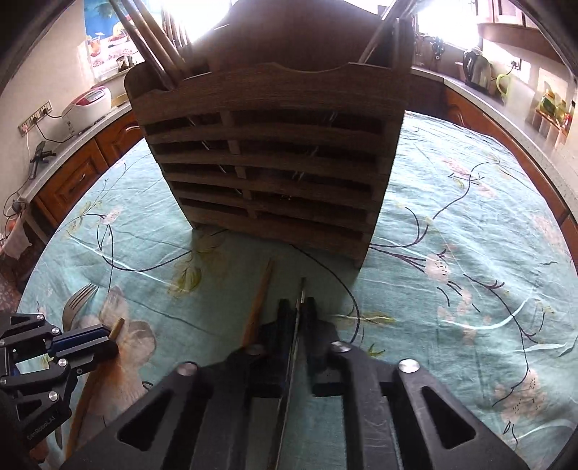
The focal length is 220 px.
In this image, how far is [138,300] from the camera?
5.36 inches

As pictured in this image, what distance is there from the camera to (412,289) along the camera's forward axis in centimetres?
12.7

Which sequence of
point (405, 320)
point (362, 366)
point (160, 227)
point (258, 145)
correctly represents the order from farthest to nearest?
1. point (160, 227)
2. point (405, 320)
3. point (258, 145)
4. point (362, 366)

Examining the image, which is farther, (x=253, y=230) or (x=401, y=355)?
(x=253, y=230)

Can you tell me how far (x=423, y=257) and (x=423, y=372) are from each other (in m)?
0.101

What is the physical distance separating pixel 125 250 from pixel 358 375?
212 millimetres

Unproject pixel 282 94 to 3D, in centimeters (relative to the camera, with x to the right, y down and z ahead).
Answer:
(-0.4, -5.9, 7.0)

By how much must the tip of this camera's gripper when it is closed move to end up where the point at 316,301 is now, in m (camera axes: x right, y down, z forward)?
(0.013, -0.005, 0.001)

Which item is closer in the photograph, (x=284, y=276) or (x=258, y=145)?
(x=258, y=145)

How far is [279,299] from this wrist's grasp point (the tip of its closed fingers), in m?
0.011

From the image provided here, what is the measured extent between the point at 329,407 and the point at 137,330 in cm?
13.4

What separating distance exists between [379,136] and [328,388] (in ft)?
0.309

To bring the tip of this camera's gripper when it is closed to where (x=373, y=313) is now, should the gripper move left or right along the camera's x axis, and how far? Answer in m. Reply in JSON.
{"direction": "right", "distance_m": 0.047}

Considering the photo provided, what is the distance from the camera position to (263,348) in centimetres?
8.1

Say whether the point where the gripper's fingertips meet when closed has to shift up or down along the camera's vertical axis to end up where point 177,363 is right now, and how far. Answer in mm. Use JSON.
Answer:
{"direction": "down", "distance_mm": 33}

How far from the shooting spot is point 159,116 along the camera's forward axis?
0.303 ft

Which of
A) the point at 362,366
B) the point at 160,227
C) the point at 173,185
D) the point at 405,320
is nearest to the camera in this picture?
the point at 362,366

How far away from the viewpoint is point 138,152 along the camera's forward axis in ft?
1.032

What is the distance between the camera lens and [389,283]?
0.132 m

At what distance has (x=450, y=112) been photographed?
2.136ft

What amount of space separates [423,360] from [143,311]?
0.187m

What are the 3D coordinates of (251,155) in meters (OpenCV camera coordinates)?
(-0.020, -0.045, 0.100)

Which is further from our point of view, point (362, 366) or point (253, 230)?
point (253, 230)

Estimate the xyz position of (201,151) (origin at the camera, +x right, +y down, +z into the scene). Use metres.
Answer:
(-0.051, -0.054, 0.108)

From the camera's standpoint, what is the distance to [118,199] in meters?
0.224

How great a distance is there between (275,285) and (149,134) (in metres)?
0.128

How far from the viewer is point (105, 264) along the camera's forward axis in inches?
6.29
